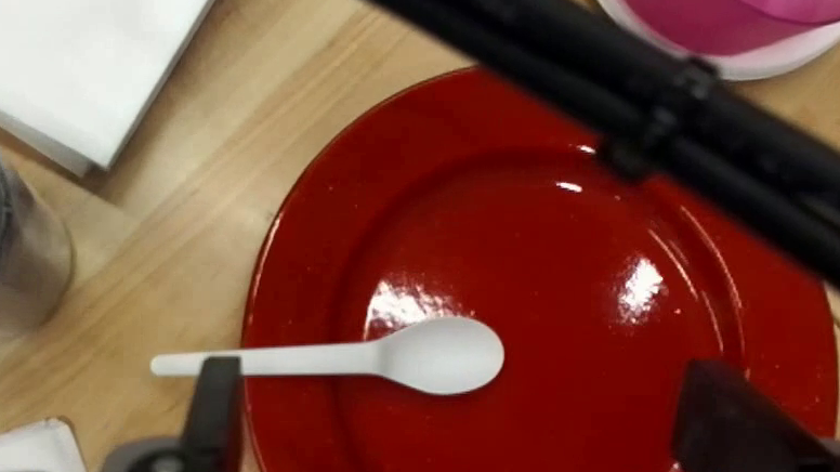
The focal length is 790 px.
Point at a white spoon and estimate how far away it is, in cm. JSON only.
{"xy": [441, 355], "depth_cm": 34.1}
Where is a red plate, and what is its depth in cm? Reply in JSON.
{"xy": [456, 211], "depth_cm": 35.2}
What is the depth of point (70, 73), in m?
0.314
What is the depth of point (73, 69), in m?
0.315
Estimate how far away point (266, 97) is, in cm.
36.2
